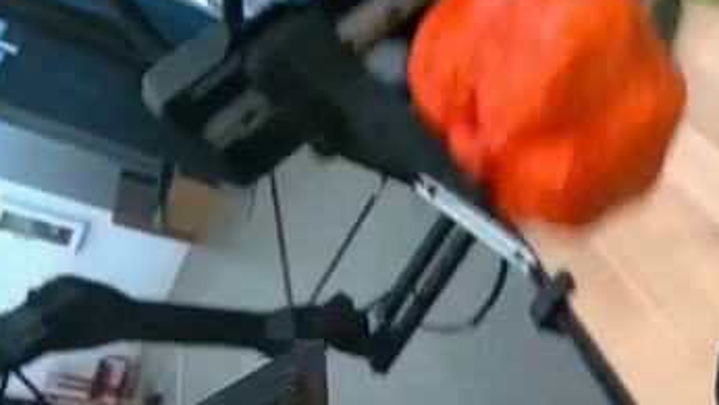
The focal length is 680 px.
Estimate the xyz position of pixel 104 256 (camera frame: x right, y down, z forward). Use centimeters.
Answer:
(-198.0, 44.4, 570.7)

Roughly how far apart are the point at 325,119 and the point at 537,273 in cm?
50.8

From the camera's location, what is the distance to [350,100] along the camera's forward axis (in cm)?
21.9

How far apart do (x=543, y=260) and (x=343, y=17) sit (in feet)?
1.644

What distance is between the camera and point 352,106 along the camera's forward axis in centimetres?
21.9

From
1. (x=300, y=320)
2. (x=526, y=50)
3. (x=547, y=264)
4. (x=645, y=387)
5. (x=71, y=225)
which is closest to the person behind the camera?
(x=526, y=50)

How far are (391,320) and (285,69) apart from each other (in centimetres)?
70.0

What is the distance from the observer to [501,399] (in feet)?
6.035

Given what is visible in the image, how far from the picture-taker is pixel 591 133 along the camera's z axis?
155mm

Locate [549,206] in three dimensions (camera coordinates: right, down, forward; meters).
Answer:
(0.047, 0.001, 0.163)

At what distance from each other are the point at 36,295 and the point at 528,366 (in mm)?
1377

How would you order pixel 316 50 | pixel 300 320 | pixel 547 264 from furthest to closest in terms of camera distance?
pixel 300 320
pixel 547 264
pixel 316 50

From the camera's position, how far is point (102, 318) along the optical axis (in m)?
0.719

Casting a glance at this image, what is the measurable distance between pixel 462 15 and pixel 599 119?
4.8cm

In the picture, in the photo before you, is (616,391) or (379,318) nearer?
(616,391)

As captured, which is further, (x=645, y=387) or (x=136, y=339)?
(x=136, y=339)

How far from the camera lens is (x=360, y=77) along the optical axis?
21.9cm

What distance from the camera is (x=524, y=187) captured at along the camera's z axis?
0.542ft

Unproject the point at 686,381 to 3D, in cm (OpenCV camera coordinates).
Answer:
(25.1, 13.7, 47.9)

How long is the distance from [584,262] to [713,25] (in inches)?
9.71

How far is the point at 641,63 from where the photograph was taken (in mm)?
152

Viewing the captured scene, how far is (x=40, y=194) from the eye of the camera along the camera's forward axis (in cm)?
562.7

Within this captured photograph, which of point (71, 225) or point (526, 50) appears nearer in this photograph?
point (526, 50)
